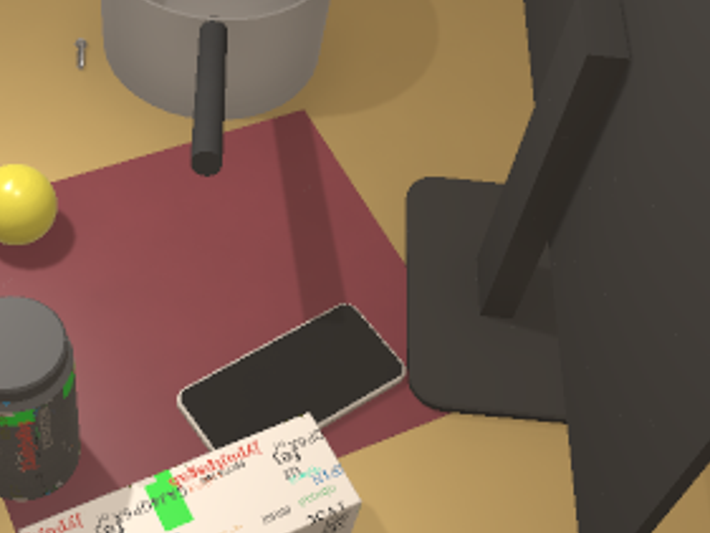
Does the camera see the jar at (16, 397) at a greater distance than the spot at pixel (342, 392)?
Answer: no
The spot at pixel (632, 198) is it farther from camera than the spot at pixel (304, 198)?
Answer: no
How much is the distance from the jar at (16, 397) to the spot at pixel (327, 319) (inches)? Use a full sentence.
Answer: The 3D distance between the jar at (16, 397) and the spot at pixel (327, 319) comes to 11.1 in.
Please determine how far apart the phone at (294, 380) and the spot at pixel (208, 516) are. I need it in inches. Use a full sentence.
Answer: A straight line from the phone at (294, 380) to the spot at pixel (208, 516) would be 6.2 in long.
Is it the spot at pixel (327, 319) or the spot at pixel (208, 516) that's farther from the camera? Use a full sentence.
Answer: Between the spot at pixel (327, 319) and the spot at pixel (208, 516), the object deeper in the scene is the spot at pixel (327, 319).
